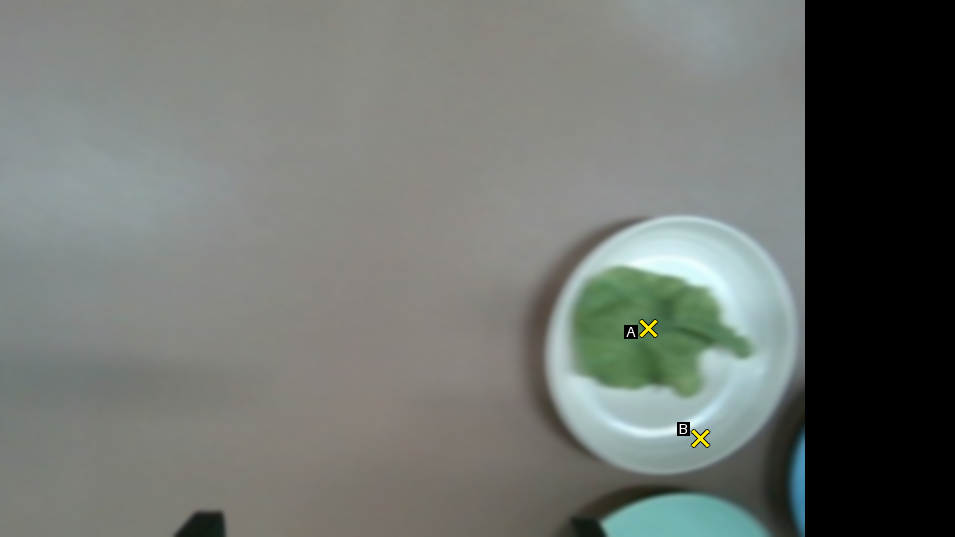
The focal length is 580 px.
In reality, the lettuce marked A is 85 mm wide.
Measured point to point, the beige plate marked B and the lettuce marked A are 102 mm apart.
